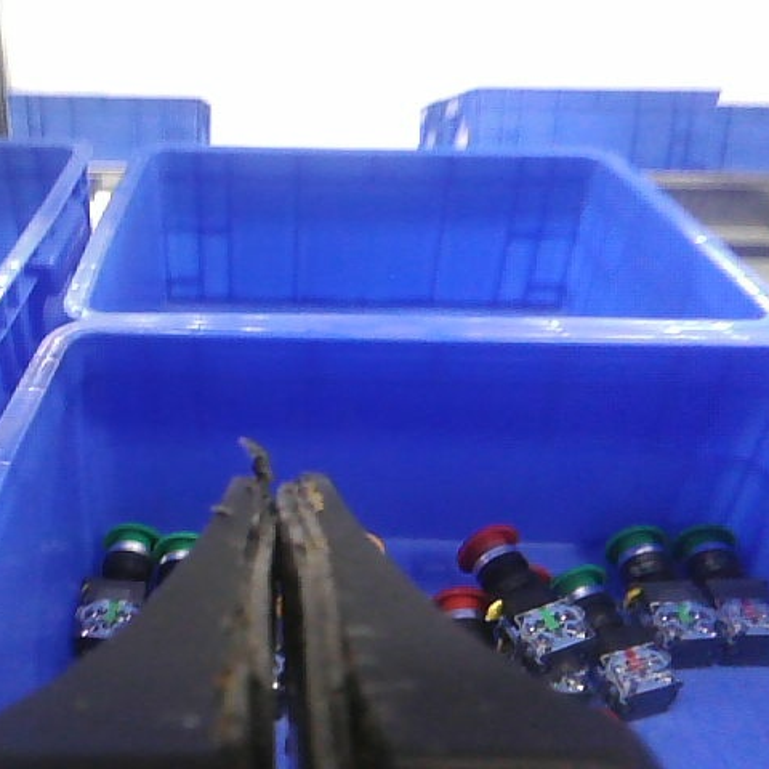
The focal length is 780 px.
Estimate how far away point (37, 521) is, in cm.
37.2
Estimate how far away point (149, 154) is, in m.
0.69
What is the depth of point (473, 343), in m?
0.43
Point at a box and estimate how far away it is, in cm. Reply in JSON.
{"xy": [499, 239], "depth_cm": 74.3}
